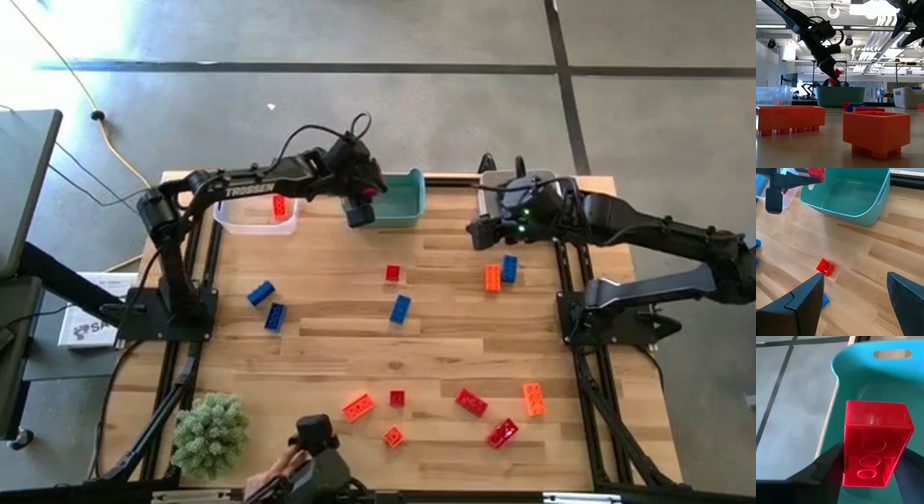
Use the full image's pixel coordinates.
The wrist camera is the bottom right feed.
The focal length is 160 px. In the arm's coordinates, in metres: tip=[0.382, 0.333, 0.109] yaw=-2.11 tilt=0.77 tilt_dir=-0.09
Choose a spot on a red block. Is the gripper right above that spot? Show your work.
Red block: pixel (876, 443)
Spot straight below the gripper: (870, 450)
Offset right in the image ~ 0.013 m
Offset up in the image ~ -0.002 m
Image right, in the arm's axes = (cos(yaw), sin(yaw)) = (cos(-2.11), sin(-2.11)) = (-0.513, -0.858)
Image up, in the arm's axes = (-sin(yaw), cos(yaw)) = (0.858, -0.513)
Move = offset right * image right + offset up * image up = 0.013 * (-0.513, -0.858) + (-0.002) * (0.858, -0.513) = (-0.008, -0.010) m
Target = tip + move = (0.382, 0.333) + (-0.008, -0.010) = (0.374, 0.323) m
Distance to move = sqrt((-0.008)**2 + (-0.010)**2) = 0.013 m
Lined up (within 0.02 m)? 0.013 < 0.02, so yes
